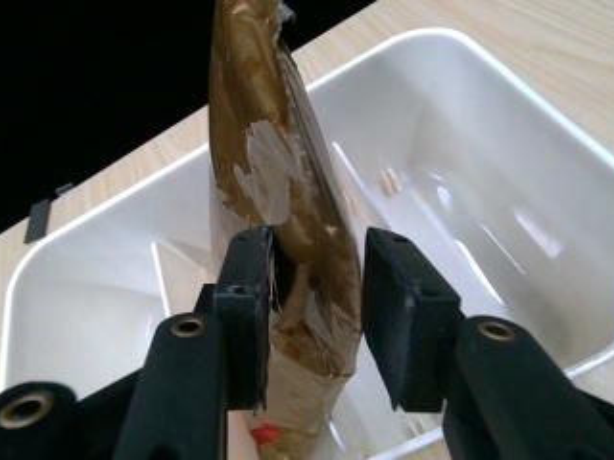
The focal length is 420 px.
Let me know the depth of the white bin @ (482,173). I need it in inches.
8.4 in
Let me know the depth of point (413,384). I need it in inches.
3.1 in
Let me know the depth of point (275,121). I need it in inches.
3.4 in
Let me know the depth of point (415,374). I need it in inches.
3.0 in
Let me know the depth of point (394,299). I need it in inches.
3.2 in
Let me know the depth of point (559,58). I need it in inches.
10.6 in
